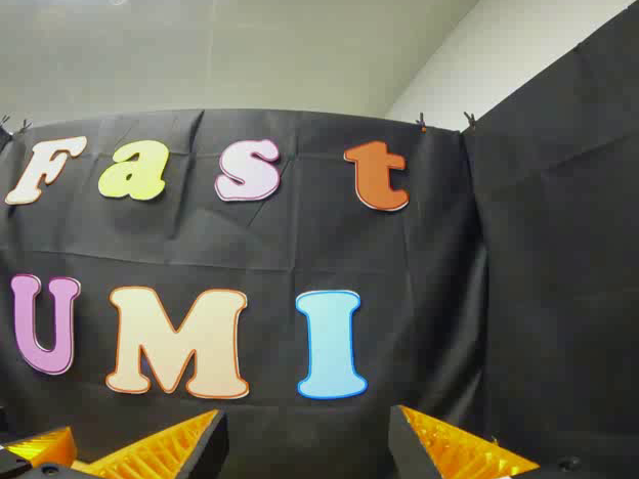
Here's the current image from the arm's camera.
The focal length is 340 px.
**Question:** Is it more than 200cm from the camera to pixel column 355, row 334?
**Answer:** no

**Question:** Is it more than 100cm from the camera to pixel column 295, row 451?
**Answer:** no

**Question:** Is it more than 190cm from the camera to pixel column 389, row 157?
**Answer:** no

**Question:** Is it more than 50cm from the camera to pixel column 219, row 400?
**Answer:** yes

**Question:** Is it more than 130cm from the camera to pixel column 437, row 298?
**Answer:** no

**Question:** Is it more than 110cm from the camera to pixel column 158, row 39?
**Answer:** yes

